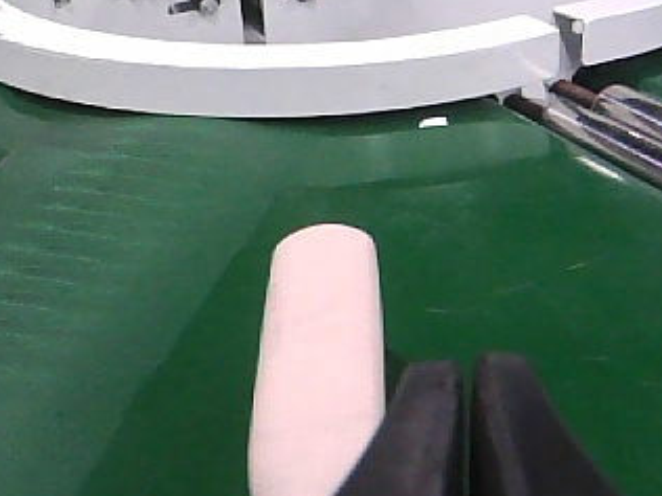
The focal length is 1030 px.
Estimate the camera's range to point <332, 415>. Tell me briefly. The camera is 295 mm from point <332, 415>.
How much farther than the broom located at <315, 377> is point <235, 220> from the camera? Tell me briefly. 208 mm.
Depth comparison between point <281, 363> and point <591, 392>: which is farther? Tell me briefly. The farther one is point <591, 392>.
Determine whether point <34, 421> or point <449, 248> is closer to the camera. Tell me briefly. Pretty sure it's point <34, 421>.
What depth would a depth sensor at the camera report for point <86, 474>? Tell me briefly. Estimated at 371 mm.
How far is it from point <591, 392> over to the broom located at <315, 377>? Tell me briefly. Estimated: 125 mm.
